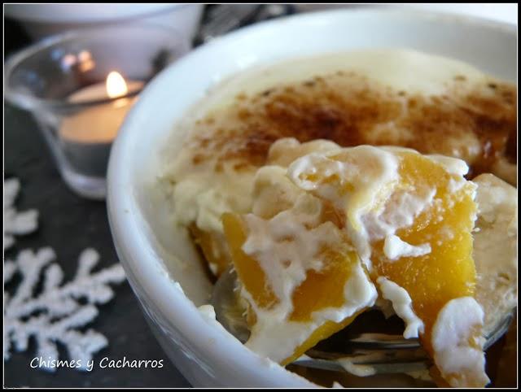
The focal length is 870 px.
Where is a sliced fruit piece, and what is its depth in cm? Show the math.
Pixel: (418, 239)
Edge pixels: (352, 148), (486, 377)
Size in the image = sqrt((486 - 352)^2 + (377 - 148)^2) = 265 px
True size: about 4.3 cm
Distance = focal length * true size / size in the image = 870 * 4.3 / 265 = 14.1 cm
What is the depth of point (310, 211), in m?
0.151
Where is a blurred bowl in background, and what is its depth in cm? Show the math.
Pixel: (102, 15)
Edge pixels: (6, 15), (201, 14)
Size in the image = sqrt((201 - 6)^2 + (15 - 14)^2) = 195 px
True size: about 6.3 cm
Distance = focal length * true size / size in the image = 870 * 6.3 / 195 = 28.1 cm
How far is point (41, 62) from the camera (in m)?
0.277
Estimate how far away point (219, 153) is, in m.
0.184
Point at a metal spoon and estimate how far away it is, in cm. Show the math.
Pixel: (352, 349)
Edge pixels: (215, 310), (486, 349)
Size in the image = sqrt((486 - 215)^2 + (349 - 310)^2) = 274 px
True size: about 4.7 cm
Distance = focal length * true size / size in the image = 870 * 4.7 / 274 = 14.9 cm
